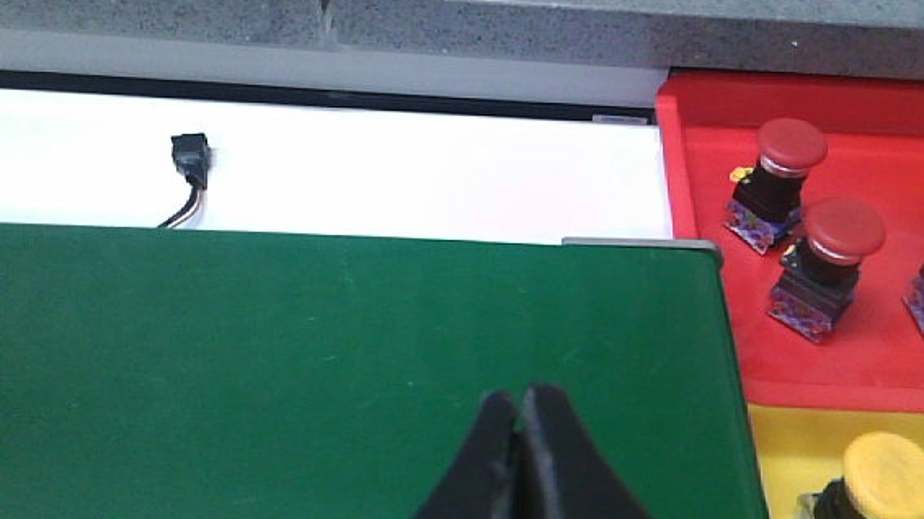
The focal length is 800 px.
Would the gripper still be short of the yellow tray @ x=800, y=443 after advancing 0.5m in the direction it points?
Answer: No.
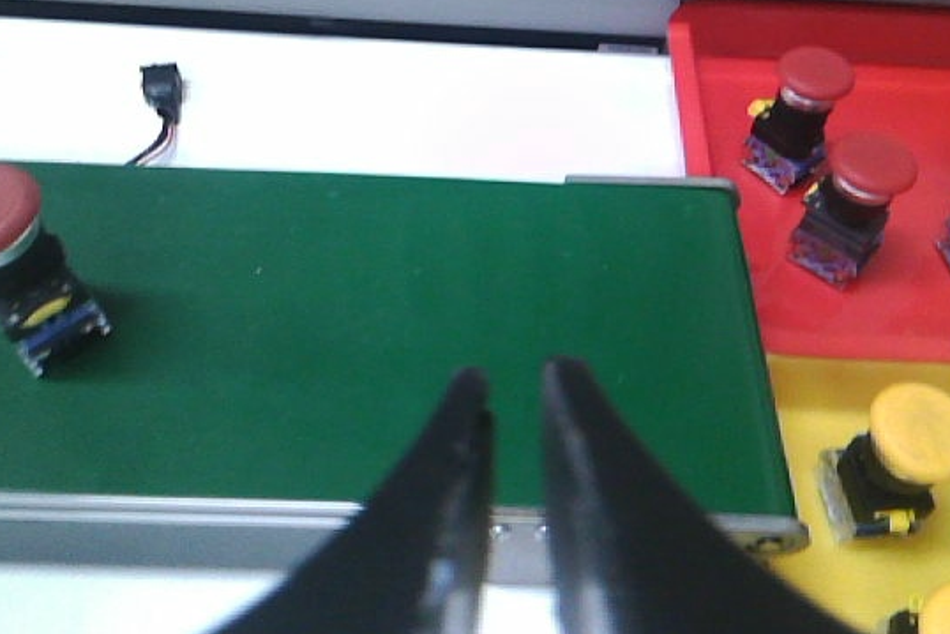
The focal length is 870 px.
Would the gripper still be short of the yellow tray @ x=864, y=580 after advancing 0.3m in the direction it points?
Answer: No.
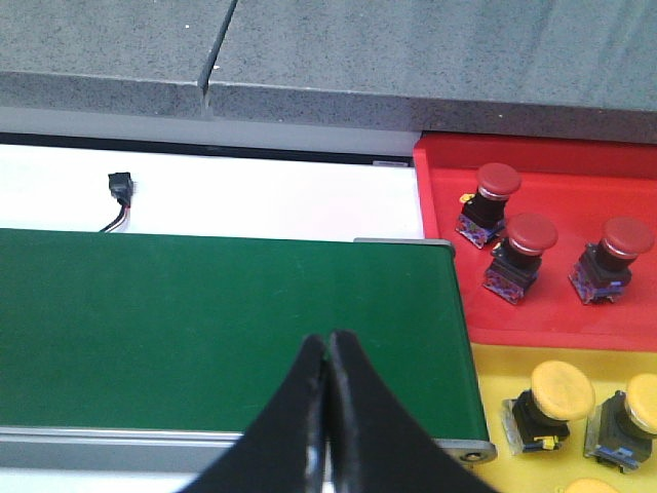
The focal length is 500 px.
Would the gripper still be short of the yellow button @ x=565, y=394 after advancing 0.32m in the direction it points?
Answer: No.
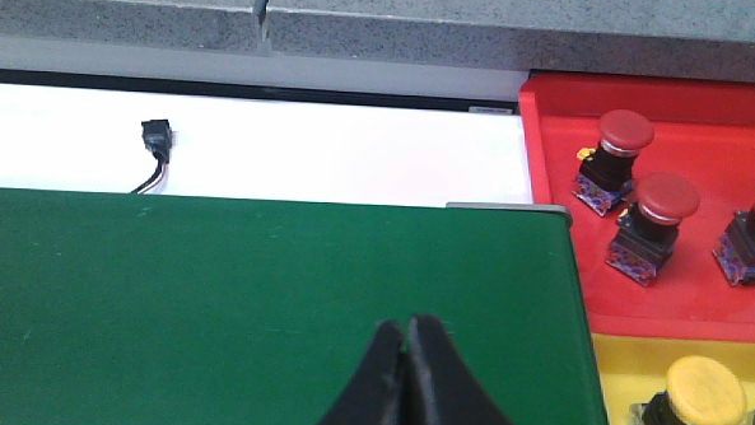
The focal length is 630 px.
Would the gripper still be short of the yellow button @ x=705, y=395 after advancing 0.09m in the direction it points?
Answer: Yes.
